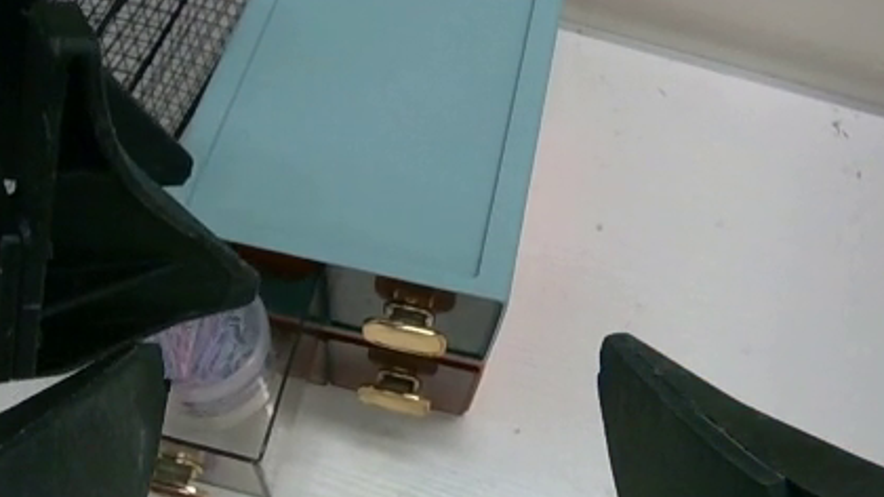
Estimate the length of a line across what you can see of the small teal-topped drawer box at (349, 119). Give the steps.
Actual size ≈ 16.0 cm
Endpoints: (207, 91), (533, 156)
Size in pixels = √((533 − 207)² + (156 − 91)²) = 332 px
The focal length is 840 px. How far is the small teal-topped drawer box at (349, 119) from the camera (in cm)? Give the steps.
Distance = focal length × actual size ÷ size in pixels = 840 × 16.0 ÷ 332 = 40.5 cm
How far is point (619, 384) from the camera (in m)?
0.135
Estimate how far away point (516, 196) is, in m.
0.381
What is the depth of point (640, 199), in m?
0.565
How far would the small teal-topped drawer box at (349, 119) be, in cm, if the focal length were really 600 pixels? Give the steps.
Distance = focal length × actual size ÷ size in pixels = 600 × 16.0 ÷ 332 = 28.9 cm
